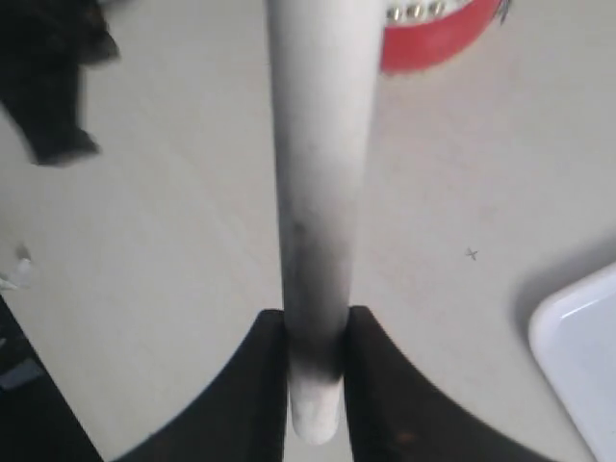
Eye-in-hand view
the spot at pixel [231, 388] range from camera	0.081 meters
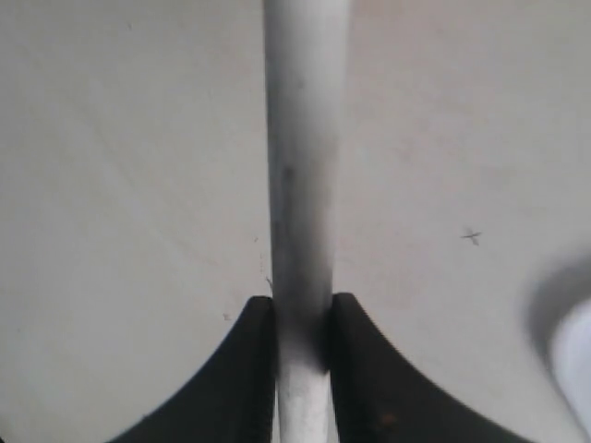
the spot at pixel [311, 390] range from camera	0.121 meters
